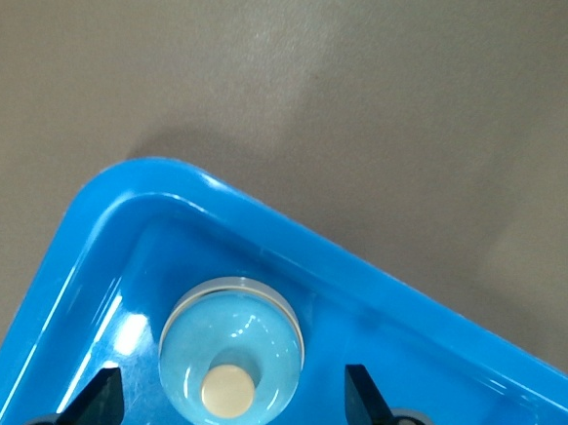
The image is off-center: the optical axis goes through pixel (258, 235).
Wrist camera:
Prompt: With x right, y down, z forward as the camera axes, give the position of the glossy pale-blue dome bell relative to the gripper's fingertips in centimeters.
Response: (0.1, -1.6, -2.3)

